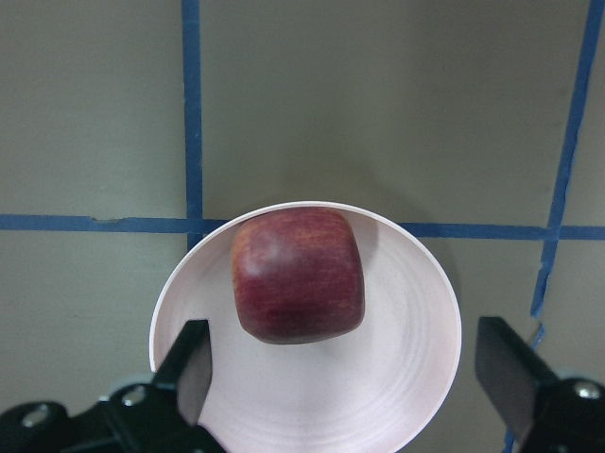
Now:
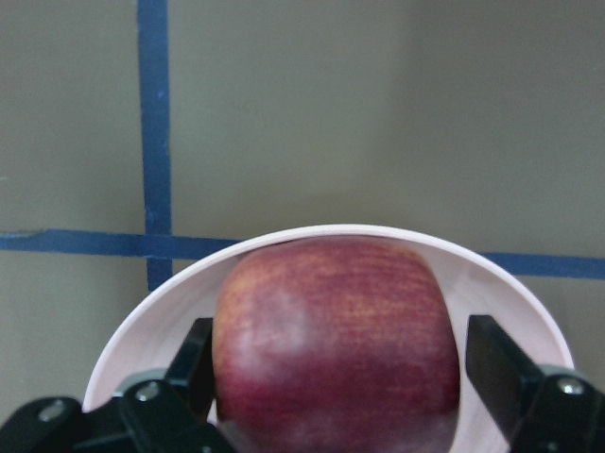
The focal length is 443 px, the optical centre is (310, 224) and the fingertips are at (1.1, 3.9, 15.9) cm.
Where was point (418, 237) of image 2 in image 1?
[341, 206]
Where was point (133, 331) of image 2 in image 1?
[182, 275]
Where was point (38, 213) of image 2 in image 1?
[122, 208]
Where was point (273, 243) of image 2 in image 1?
[260, 214]
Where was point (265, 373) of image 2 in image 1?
[259, 269]
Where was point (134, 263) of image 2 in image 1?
[179, 237]
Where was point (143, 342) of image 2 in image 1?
[186, 284]
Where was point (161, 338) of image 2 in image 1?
[196, 284]
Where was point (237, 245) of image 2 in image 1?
[241, 216]
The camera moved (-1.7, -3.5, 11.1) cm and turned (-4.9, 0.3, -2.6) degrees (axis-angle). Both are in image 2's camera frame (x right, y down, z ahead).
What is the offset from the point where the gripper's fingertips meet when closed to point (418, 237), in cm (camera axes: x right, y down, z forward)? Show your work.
Same point in image 1: (341, 206)
Lens distortion: small
Corrected for the turn = (341, 206) rotated by (4.9, -0.3, 2.6) degrees = (341, 169)
Parallax in x = 341 - 418 = -77 px
Pixels from centre = 341 - 310 = 31 px
Depth = (focal length * move right - pixels from centre * move ahead) / parallax = (443 * (-1.7) - 31 * 11.1) / (-77) = (-753.1 - 344.1) / (-77) = -1097.2 / (-77) = 14.2 cm
Right of the camera = (x - centre x) * depth / focal length = (418 - 310) * 14.2 / 443 = 3.5 cm
Down from the camera = (y - centre y) * depth / focal length = (237 - 224) * 14.2 / 443 = 0.4 cm
Offset = (right, down, depth) - fingertips = (3.5, 0.4, 14.2) - (1.1, 3.9, 15.9) = (2.4, -3.5, -1.7) cm
Between the fingers? no
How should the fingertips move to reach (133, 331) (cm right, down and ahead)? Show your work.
Same point in image 1: (182, 275)
Lens distortion: small
Corrected for the turn = (182, 275) rotated by (4.9, -0.3, 2.6) degrees = (179, 231)
Parallax in y = 231 - 331 = -100 px
Pixels from centre = 231 - 224 = 7 px
Depth = (focal length * move down - pixels from centre * move ahead) / parallax = (443 * (-3.5) - 7 * 11.1) / (-100) = (-1550.5 - 77.7) / (-100) = -1628.2 / (-100) = 16.3 cm
Right of the camera = (x - centre x) * depth / focal length = (133 - 310) * 16.3 / 443 = -6.5 cm
Down from the camera = (y - centre y) * depth / focal length = (331 - 224) * 16.3 / 443 = 3.9 cm
Offset = (right, down, depth) - fingertips = (-6.5, 3.9, 16.3) - (1.1, 3.9, 15.9) = (-7.6, 0.0, 0.4) cm
Between the fingers? no
